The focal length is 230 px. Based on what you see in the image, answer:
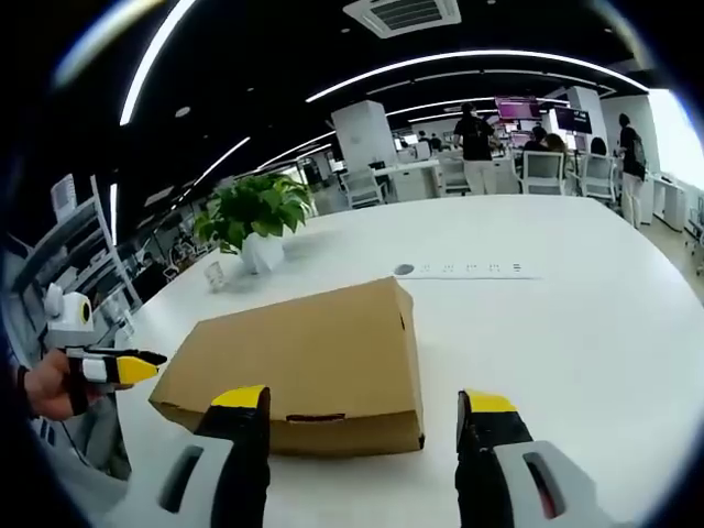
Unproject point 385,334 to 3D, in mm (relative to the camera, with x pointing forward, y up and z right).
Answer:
(173, -39, 18)

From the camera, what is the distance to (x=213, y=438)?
0.182 feet

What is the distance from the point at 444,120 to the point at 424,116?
1.884 ft

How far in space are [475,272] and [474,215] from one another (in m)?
0.336

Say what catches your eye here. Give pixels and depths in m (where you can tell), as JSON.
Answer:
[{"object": "white table", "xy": [572, 330]}, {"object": "small white cup", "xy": [215, 277], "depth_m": 0.665}, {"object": "small round disc", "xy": [404, 270], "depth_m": 0.445}, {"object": "potted green plant", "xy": [255, 215], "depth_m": 0.567}, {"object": "closed brown cardboard shoe box", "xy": [308, 363], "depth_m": 0.165}]

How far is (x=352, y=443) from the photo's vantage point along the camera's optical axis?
0.138m

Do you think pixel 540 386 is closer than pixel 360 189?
Yes

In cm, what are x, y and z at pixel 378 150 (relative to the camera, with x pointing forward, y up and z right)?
(463.6, 300.6, 37.3)

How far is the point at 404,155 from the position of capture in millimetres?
4712

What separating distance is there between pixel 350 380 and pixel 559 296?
316 mm

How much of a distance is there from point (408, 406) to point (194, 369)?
226 millimetres

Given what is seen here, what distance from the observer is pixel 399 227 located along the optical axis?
681 mm

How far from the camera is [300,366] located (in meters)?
0.165

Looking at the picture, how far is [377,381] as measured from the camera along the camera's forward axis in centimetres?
13.8

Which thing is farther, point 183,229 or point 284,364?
point 183,229

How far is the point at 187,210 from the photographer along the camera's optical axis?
4.485m

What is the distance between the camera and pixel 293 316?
0.737 feet

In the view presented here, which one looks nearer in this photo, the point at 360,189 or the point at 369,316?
the point at 369,316
